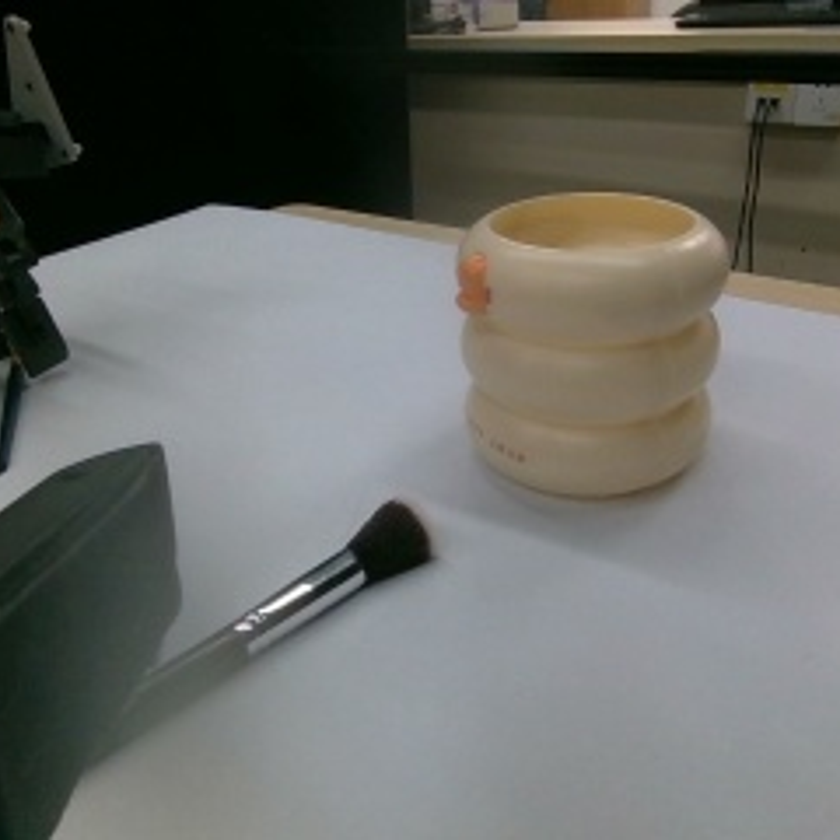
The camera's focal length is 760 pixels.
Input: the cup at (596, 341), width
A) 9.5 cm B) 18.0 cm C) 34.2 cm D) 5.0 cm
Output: A
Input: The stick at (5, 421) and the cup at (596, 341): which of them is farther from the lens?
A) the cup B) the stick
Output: B
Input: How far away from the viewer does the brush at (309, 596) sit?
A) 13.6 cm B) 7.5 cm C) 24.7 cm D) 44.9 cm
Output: C
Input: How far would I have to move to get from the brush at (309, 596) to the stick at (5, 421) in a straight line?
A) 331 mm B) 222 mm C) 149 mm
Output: B
